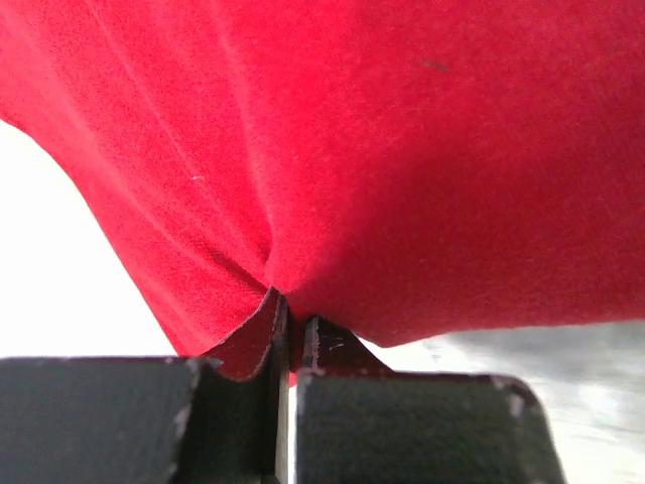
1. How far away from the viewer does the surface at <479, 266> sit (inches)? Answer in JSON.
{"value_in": 3.9}
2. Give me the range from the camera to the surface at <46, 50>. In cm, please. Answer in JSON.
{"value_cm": 15.6}
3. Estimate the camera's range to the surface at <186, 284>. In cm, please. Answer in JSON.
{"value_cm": 17.2}
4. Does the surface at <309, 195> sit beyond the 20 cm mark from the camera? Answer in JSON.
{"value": false}
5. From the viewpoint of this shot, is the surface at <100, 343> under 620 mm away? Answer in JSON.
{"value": true}
